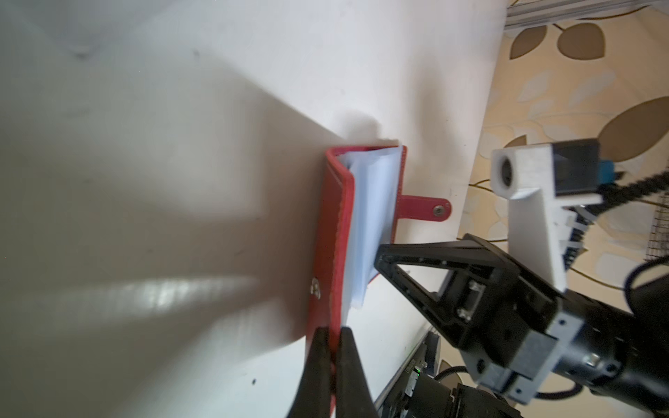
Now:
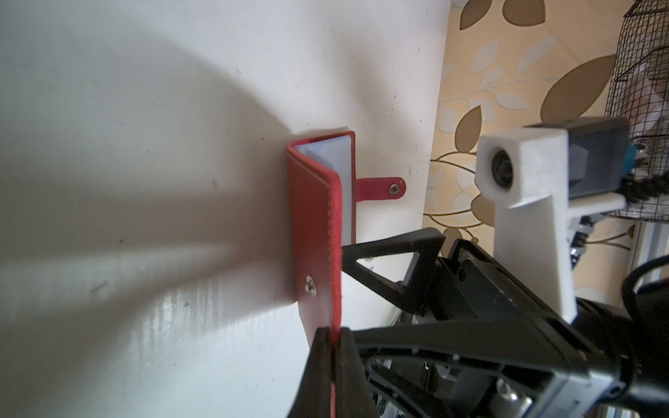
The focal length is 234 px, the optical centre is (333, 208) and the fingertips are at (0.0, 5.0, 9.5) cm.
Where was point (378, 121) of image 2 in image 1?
[429, 142]
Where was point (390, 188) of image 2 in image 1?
[434, 209]
